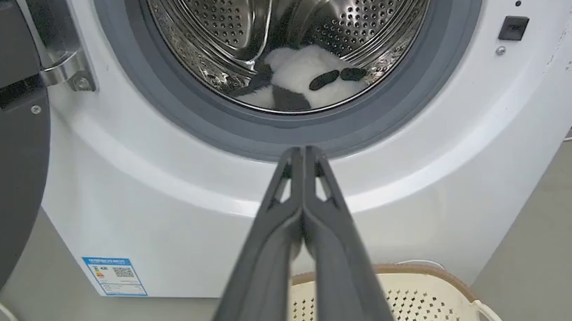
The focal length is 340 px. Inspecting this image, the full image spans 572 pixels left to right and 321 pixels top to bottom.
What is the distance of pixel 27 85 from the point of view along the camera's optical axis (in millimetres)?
292

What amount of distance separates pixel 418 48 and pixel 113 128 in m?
0.339

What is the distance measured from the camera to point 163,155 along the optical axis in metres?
0.402

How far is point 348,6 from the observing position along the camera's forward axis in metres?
0.647

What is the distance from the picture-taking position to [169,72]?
1.244ft

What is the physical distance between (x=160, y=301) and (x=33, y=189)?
1.173 ft

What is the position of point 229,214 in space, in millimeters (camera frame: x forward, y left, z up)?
(437, 73, -68)

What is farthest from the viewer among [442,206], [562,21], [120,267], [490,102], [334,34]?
[334,34]

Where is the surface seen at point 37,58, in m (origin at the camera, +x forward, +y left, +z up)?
(0.283, 0.207, 0.084)

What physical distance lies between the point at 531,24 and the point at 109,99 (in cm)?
41.8

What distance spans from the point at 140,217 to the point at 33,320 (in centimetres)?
33.1

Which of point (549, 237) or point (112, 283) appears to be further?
point (549, 237)

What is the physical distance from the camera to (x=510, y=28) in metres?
0.287

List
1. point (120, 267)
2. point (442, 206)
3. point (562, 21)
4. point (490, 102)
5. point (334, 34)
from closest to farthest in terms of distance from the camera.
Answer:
1. point (562, 21)
2. point (490, 102)
3. point (442, 206)
4. point (120, 267)
5. point (334, 34)

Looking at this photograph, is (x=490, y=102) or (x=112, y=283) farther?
(x=112, y=283)

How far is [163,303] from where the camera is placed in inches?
23.74

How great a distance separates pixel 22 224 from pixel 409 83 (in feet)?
1.294

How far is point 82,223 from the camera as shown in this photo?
45.7 cm

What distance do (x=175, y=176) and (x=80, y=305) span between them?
0.360m

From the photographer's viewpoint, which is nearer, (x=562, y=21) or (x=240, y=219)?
(x=562, y=21)

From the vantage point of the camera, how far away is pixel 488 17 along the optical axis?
283 mm

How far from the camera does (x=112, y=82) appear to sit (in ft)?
1.127

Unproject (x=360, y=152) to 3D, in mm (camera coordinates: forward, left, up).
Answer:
(390, -84, 9)
